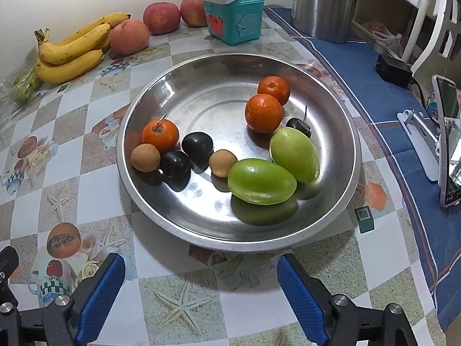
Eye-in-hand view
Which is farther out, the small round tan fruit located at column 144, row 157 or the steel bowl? The steel bowl.
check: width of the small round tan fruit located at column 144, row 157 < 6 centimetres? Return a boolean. True
